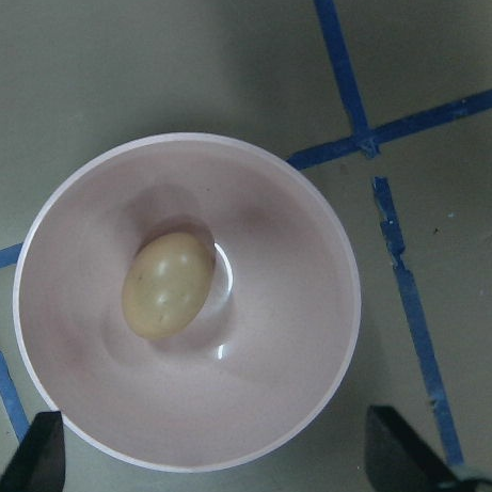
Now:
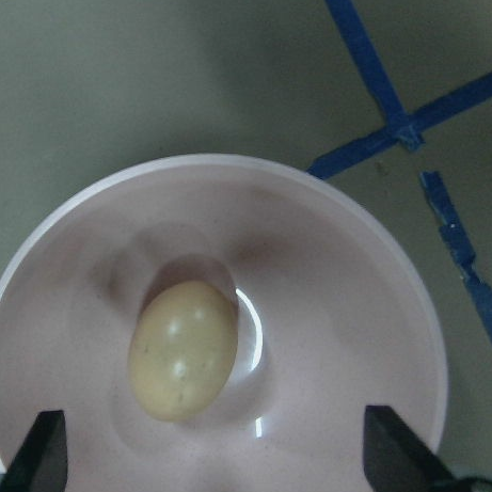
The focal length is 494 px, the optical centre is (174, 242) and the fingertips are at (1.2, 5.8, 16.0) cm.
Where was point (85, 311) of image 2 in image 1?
[95, 245]
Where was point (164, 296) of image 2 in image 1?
[160, 240]
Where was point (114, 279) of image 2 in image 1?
[121, 223]
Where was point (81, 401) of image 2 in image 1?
[81, 315]
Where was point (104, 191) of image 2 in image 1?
[129, 151]
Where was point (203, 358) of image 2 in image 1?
[183, 292]
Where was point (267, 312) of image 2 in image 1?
[237, 266]
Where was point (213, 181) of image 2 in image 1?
[213, 157]
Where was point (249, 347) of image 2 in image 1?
[218, 292]
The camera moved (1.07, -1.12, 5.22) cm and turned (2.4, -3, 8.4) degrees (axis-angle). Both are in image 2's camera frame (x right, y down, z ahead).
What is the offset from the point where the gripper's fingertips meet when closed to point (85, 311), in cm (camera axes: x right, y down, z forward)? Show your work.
Same point in image 1: (95, 245)
Lens distortion: small
With the camera's turn undone = (95, 245) rotated by (-2.4, 3, -8.4) degrees = (124, 275)
Shift in x = 124 - 85 = 39 px
Pixels from centre = 124 - 174 = -50 px
Depth = (focal length * move right - pixels from centre * move ahead) / shift = (494 * 1.07 - (-50) * 5.22) / 39 = (528.58 - (-261)) / 39 = 789.58 / 39 = 20.2 cm
Right of the camera = (x - centre x) * depth / focal length = (85 - 174) * 20.2 / 494 = -3.6 cm
Down from the camera = (y - centre y) * depth / focal length = (311 - 242) * 20.2 / 494 = 2.8 cm
Offset = (right, down, depth) - fingertips = (-3.6, 2.8, 20.2) - (1.2, 5.8, 16.0) = (-4.8, -3.0, 4.2) cm
Is that point where the fingertips would close? no
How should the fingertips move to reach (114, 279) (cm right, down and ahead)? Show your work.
Same point in image 1: (121, 223)
Lens distortion: small
With the camera's turn undone = (121, 223) rotated by (-2.4, 3, -8.4) degrees = (146, 250)
Shift in x = 146 - 114 = 32 px
Pixels from centre = 146 - 174 = -28 px
Depth = (focal length * move right - pixels from centre * move ahead) / shift = (494 * 1.07 - (-28) * 5.22) / 32 = (528.58 - (-146.16)) / 32 = 674.74 / 32 = 21.1 cm
Right of the camera = (x - centre x) * depth / focal length = (114 - 174) * 21.1 / 494 = -2.6 cm
Down from the camera = (y - centre y) * depth / focal length = (279 - 242) * 21.1 / 494 = 1.6 cm
Offset = (right, down, depth) - fingertips = (-2.6, 1.6, 21.1) - (1.2, 5.8, 16.0) = (-3.8, -4.2, 5.1) cm
Is that point where the fingertips would close? no
